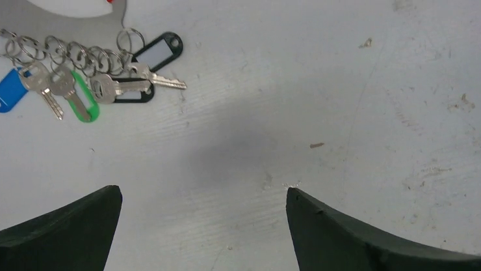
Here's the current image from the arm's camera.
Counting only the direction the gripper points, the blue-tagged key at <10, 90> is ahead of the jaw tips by 12.4 centimetres.
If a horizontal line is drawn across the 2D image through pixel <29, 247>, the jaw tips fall above it.
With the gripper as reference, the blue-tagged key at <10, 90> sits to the left.
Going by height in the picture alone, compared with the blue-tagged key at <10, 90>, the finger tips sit lower.
